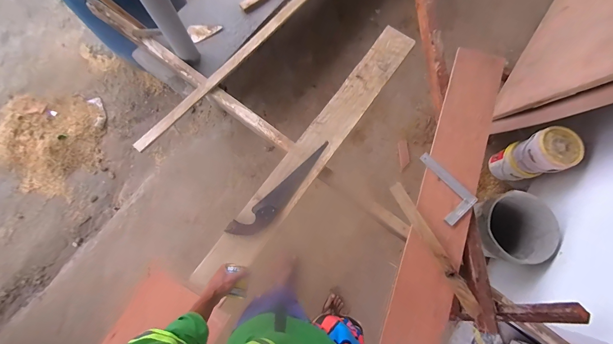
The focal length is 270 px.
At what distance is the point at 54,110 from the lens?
155.8cm

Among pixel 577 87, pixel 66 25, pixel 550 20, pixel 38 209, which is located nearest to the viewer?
pixel 577 87

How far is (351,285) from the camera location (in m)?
1.373

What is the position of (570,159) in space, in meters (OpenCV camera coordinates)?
(1.233, -0.058, 1.255)

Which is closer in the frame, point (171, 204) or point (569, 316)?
point (569, 316)

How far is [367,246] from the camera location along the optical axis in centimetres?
143.1

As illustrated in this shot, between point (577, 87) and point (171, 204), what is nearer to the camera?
point (577, 87)

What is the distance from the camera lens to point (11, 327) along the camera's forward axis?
4.338 feet

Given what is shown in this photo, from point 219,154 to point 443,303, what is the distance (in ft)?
4.325

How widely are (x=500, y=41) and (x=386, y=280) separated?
1.590 meters

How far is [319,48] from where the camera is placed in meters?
1.701

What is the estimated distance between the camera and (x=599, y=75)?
1095 mm

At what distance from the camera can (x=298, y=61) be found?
5.531 ft

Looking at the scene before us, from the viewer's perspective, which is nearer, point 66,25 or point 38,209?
point 38,209

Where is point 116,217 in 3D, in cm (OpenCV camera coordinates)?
(-103.8, 24.8, 146.8)

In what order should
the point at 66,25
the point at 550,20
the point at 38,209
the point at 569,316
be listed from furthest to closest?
1. the point at 66,25
2. the point at 550,20
3. the point at 38,209
4. the point at 569,316

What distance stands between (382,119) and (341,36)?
0.594 m

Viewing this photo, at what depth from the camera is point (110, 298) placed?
146.4cm

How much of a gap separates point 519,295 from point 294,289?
103.0cm

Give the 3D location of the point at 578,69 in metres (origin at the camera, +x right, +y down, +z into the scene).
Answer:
(1.213, -0.457, 1.198)

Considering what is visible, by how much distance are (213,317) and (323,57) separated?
1511mm

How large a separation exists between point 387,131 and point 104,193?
170.0cm

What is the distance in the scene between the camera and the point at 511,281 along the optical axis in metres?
1.244
